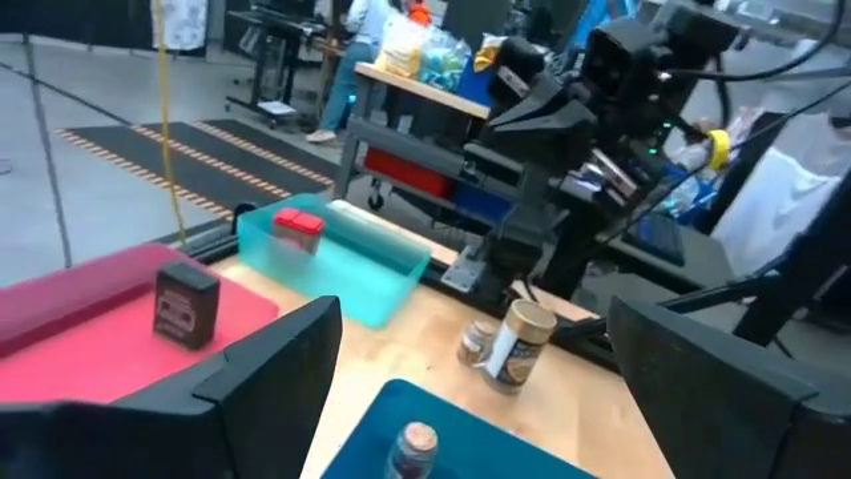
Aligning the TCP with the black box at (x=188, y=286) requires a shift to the left.
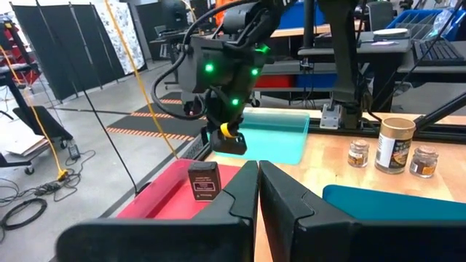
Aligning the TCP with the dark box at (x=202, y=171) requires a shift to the left.
